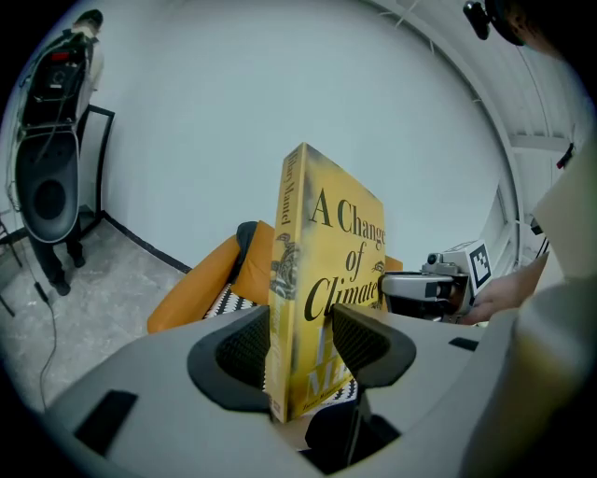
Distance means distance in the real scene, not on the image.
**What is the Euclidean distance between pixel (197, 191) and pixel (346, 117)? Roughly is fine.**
Approx. 0.93 meters.

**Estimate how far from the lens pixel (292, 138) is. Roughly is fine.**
Approx. 0.63 meters.

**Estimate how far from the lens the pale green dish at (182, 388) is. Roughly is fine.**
Pale green dish not visible.

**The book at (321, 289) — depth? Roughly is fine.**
Approx. 0.11 meters.

